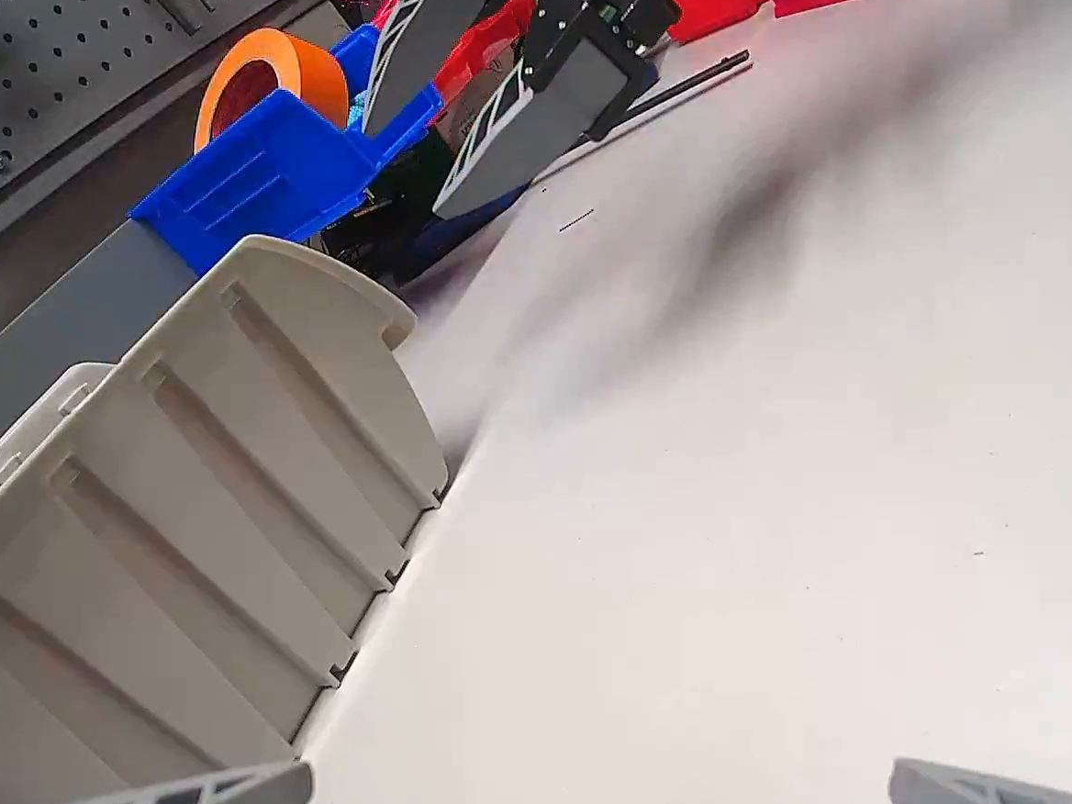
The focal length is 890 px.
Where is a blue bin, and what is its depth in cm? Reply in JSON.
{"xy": [274, 173], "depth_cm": 50.3}
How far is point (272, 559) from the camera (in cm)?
29.4
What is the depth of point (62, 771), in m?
0.230
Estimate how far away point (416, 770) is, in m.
0.252
